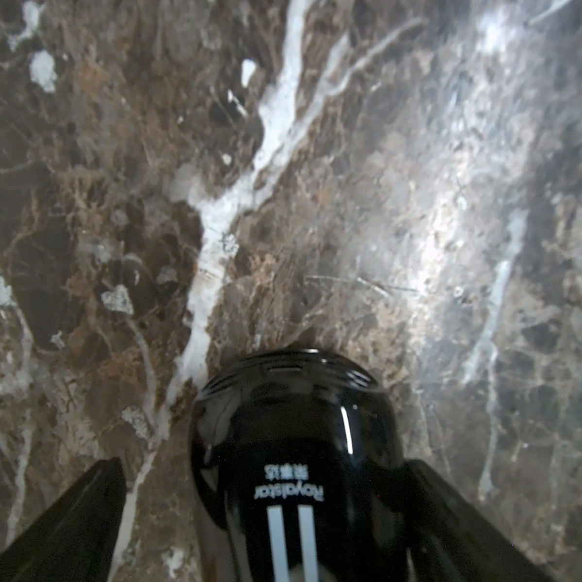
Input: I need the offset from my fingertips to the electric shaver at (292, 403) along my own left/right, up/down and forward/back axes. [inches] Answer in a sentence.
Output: Expressed in the hand's own frame, the displacement to the electric shaver at (292, 403) is 0.3 in to the right, 1.3 in up and 0.2 in back.
